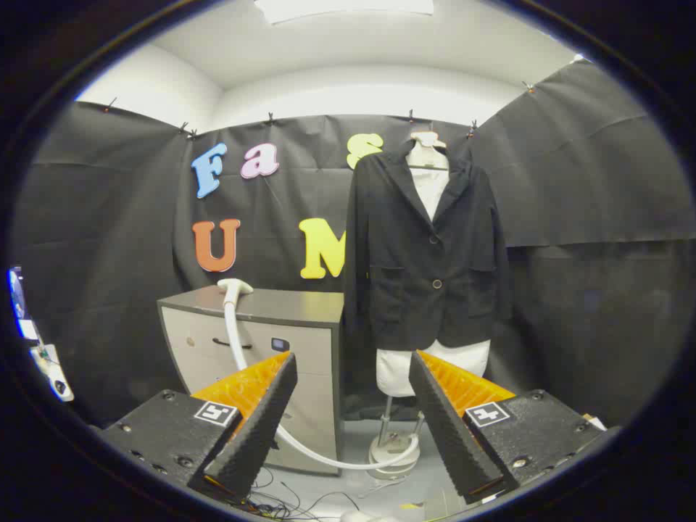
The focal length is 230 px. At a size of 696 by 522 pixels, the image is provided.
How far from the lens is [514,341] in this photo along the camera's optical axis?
0.784 m

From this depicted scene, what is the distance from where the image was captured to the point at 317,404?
0.488 meters

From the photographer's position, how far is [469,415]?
62 mm

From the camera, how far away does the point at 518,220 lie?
28.94 inches

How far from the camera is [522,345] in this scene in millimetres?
728

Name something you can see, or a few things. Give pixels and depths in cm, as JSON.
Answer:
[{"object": "grey drawer cabinet", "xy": [265, 341], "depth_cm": 48.5}, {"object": "black jacket", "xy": [428, 246], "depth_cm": 56.8}, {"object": "white mannequin torso", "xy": [397, 370], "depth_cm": 52.8}]

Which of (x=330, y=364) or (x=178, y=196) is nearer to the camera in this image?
(x=330, y=364)

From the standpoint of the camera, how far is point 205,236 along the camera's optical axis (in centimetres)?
103.9

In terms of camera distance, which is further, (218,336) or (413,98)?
(413,98)

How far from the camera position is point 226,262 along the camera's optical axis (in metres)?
1.059

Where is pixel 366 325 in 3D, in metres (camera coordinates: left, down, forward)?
(-0.049, 0.201, 0.608)

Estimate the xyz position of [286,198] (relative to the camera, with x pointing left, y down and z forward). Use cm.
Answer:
(29.7, -34.2, 105.3)

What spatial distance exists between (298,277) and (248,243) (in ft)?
1.024

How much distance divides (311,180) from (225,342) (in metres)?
0.882

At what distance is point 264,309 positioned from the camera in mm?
544

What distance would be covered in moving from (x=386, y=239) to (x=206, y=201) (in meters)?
1.001

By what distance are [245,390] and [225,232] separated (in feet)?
3.719
